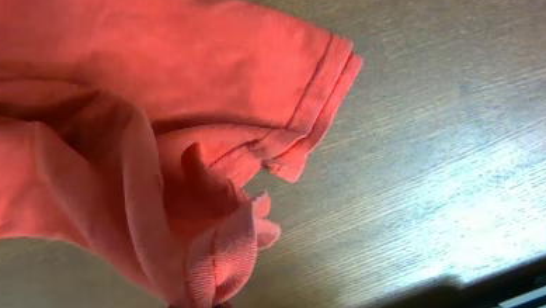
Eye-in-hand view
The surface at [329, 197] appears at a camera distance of 330 millimetres.
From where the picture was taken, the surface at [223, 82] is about 305 millimetres away.
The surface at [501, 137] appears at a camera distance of 346 millimetres.
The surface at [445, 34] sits 331 millimetres from the camera.
